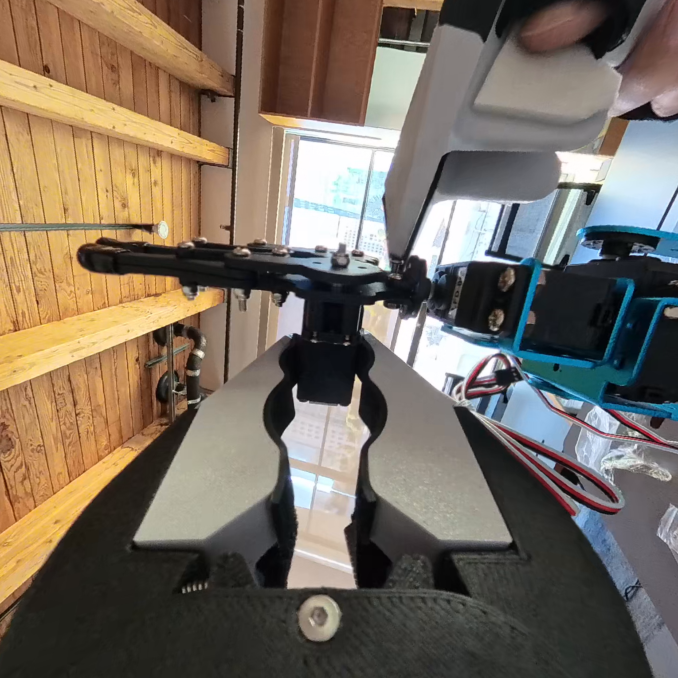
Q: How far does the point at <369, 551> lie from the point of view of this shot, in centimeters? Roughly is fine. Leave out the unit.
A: 18
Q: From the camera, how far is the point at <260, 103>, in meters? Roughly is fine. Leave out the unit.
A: 2.83
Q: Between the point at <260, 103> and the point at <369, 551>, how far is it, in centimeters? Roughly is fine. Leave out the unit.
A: 328
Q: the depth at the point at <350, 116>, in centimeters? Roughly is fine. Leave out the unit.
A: 290
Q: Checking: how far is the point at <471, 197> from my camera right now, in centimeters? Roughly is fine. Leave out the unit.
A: 15
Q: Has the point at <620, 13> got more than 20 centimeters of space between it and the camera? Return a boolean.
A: false
